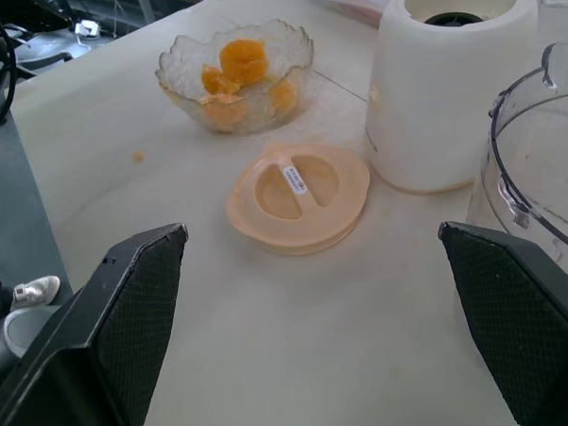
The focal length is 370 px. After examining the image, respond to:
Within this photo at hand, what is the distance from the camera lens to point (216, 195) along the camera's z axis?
0.392 metres

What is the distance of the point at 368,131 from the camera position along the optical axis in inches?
14.05

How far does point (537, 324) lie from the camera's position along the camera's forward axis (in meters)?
0.064

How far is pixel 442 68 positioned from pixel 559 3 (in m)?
0.365

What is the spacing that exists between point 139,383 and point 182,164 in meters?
0.383

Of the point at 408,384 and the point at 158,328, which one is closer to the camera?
the point at 158,328

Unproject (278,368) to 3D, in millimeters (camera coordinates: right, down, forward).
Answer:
(-4, 114, 272)

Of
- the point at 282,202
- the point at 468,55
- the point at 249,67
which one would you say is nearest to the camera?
the point at 468,55

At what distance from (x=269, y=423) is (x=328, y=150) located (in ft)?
0.800

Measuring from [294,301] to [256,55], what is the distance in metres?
0.334

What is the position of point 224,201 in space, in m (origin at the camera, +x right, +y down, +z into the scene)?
(-0.061, -0.012, 0.384)

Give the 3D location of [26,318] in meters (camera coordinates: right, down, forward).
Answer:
(-0.293, 0.121, 0.423)

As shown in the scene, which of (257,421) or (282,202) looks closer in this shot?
(257,421)

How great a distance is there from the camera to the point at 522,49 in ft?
0.825

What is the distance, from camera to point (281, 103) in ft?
1.380

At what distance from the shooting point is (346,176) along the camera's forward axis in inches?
13.62

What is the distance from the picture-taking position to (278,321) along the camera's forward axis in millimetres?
294

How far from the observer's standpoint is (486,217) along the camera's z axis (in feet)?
0.511

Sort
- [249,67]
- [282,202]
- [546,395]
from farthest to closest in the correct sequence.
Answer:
[249,67] → [282,202] → [546,395]

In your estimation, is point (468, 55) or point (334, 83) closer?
point (468, 55)

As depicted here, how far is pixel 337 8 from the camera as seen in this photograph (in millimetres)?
595

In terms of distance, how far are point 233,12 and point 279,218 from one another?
0.504m

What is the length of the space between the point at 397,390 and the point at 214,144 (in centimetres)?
32.1
